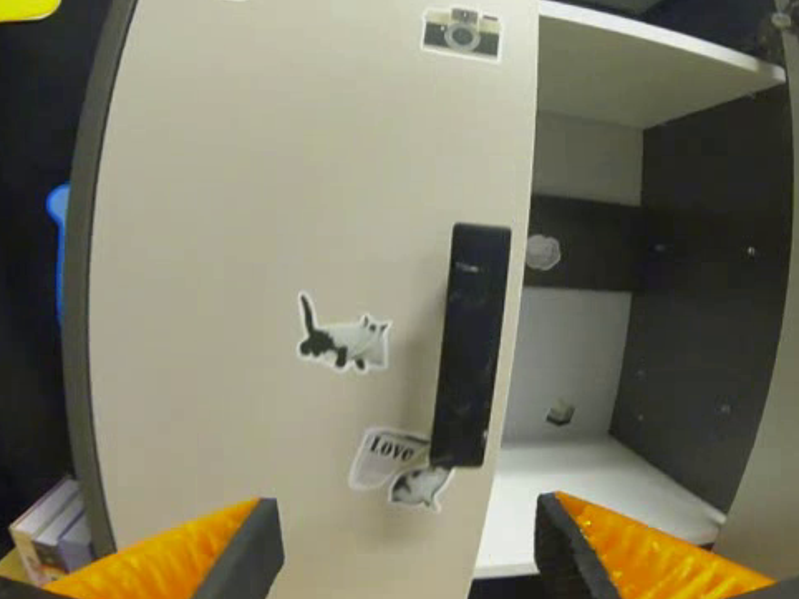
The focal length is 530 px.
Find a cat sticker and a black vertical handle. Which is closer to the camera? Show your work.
Cat sticker: pixel (347, 345), depth ~ 28.9 cm
Black vertical handle: pixel (479, 262), depth ~ 25.6 cm
Compare the depths: 25.6 < 28.9
Answer: black vertical handle
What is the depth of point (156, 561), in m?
0.10
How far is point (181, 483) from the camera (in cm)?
28.4
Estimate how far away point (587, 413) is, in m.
0.60
